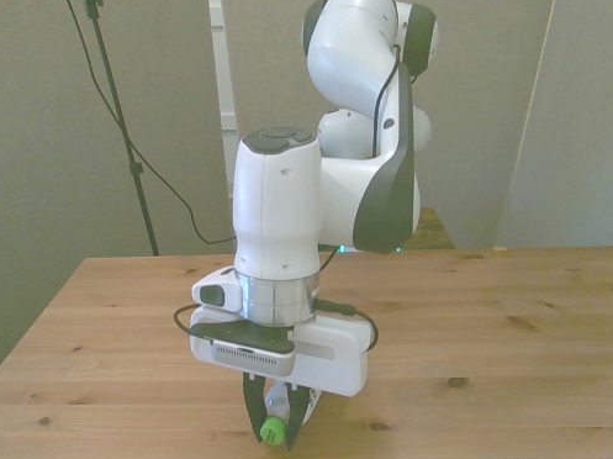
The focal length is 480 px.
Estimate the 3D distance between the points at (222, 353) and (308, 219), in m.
0.192
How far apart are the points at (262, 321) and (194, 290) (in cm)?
8.6
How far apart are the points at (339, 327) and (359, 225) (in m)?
0.106
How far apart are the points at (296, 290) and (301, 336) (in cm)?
5.4
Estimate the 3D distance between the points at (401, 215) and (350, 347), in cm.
14.1
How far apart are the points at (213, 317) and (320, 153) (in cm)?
20.8
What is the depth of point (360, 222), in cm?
48.7
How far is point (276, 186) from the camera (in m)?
0.416
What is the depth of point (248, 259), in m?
0.454
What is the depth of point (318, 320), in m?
0.489
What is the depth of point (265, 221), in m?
0.427
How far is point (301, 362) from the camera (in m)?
0.498
